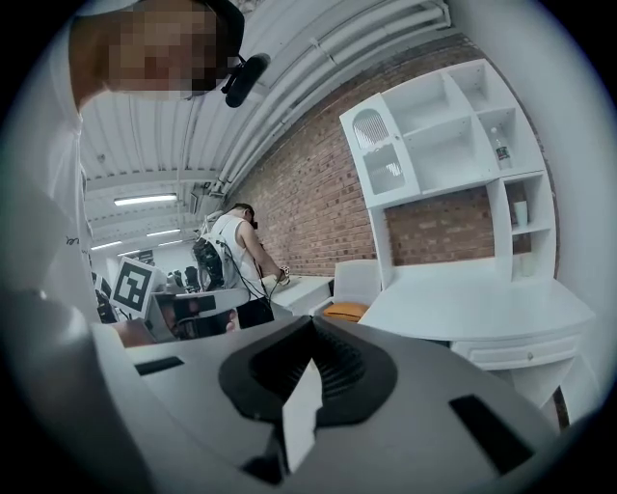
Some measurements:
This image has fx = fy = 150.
[INFO] further back: point (437, 265) or point (260, 186): point (260, 186)
[INFO] nearer item, point (197, 149) vs point (339, 282): point (339, 282)
[INFO] point (442, 229) z-depth (m): 0.8
[INFO] point (210, 148) camera depth (m): 1.7
[INFO] measured depth of point (253, 167) (m): 2.1
